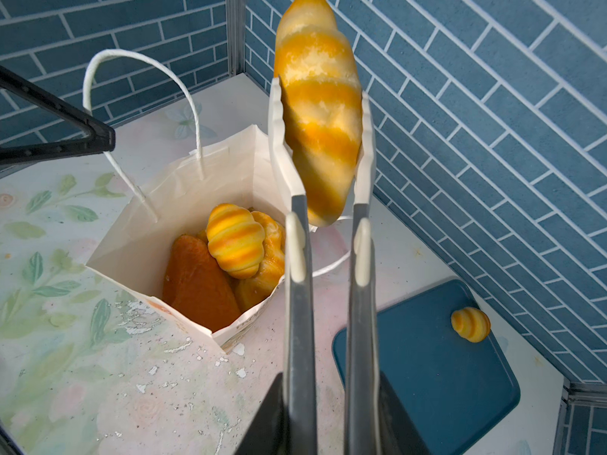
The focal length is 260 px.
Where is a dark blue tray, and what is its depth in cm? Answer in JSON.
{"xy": [450, 376], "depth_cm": 53.4}
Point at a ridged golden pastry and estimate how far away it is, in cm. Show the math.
Location: (235, 234)
Endpoints: (233, 277), (236, 205)
Apparent size = sqrt((236 - 233)**2 + (277 - 205)**2) = 72 px
Real size ~ 8.7 cm
Distance = focal length * real size / apparent size = 260 * 8.7 / 72 = 31.4 cm
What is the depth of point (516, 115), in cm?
41.0
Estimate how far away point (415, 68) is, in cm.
46.4
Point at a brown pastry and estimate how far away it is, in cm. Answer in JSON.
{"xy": [197, 291], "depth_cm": 31.3}
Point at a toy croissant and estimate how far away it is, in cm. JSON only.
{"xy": [316, 71], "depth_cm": 13.6}
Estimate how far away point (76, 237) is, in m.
0.44
